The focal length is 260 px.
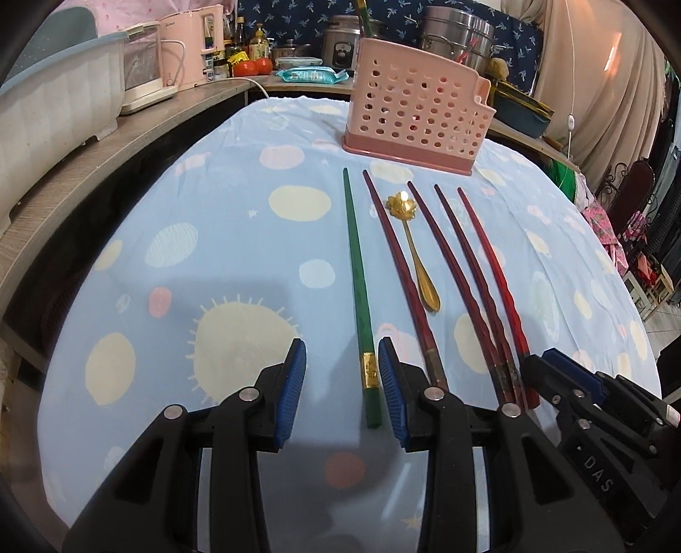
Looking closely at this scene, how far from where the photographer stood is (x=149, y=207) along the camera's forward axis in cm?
19.7

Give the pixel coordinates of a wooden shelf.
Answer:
(106, 157)

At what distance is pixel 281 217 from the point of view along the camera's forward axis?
0.20 m

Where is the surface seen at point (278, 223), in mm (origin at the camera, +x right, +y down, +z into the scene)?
(-48, -41, 195)

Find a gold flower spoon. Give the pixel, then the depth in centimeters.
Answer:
(410, 246), 19.7 centimeters

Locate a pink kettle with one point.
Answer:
(191, 51)

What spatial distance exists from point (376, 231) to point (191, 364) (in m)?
0.16

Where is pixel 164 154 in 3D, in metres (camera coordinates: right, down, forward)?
(-0.259, -0.178, 0.290)

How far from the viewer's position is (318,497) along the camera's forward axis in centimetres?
8.7

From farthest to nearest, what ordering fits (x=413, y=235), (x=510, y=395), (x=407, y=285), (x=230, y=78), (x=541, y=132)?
(x=541, y=132)
(x=230, y=78)
(x=413, y=235)
(x=407, y=285)
(x=510, y=395)

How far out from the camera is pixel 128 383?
0.333 ft

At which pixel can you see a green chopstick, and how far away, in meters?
(356, 272), 0.173 meters

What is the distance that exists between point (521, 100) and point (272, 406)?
974mm

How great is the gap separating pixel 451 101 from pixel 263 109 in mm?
326

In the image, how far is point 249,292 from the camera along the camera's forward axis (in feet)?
0.50

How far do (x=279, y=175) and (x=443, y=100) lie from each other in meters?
0.21

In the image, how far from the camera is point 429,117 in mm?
254

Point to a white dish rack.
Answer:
(51,106)

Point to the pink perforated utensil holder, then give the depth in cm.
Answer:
(413, 106), 24.5 cm

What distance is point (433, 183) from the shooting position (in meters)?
0.27

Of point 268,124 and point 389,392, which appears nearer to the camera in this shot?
point 389,392

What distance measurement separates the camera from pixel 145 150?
0.808ft

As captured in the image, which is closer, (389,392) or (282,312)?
(389,392)
